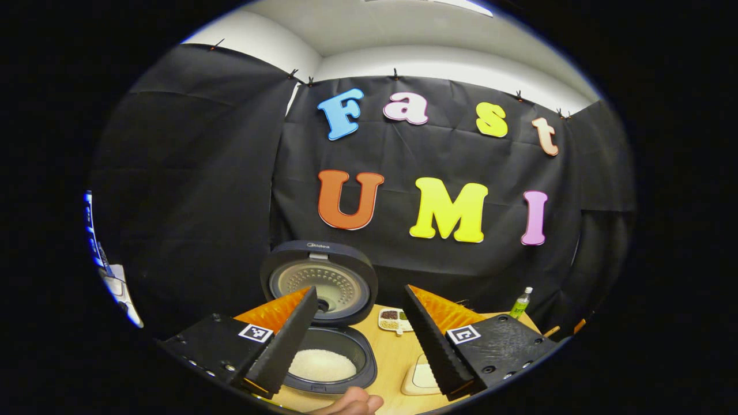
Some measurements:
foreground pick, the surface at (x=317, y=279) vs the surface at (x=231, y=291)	surface at (x=317, y=279)
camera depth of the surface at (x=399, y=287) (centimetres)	78
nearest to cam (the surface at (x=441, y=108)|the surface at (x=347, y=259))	surface at (x=347, y=259)
